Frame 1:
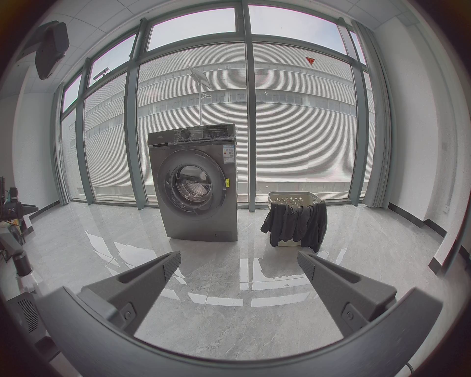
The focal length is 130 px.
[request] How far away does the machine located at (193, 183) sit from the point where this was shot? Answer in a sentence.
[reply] Seen from the camera, the machine located at (193, 183) lies at a depth of 85.6 cm.
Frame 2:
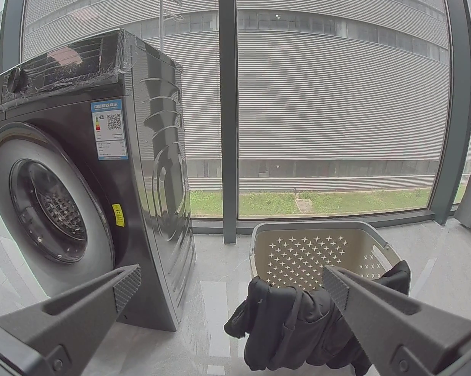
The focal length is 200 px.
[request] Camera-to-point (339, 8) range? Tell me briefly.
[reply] The distance from the camera to point (339, 8) is 67.7 cm.
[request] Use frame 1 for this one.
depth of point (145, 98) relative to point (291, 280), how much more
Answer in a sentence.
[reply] Point (145, 98) is farther from the camera than point (291, 280) by 58.6 cm.
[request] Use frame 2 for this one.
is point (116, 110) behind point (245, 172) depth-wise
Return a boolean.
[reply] false
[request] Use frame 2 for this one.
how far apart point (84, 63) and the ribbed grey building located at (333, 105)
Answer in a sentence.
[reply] The vector from point (84, 63) to the ribbed grey building located at (333, 105) has a length of 101.3 cm.
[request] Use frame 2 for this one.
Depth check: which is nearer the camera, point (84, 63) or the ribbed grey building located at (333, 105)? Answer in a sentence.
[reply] When point (84, 63) and the ribbed grey building located at (333, 105) are compared by distance to the camera, the closer is point (84, 63).
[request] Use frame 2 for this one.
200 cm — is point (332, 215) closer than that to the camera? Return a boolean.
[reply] true
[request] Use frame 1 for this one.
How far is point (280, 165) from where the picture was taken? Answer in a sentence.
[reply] From where the picture was taken, point (280, 165) is about 139.5 cm away.
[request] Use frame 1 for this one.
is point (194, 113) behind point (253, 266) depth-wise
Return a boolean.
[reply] true
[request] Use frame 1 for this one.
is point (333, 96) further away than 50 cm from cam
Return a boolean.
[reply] true
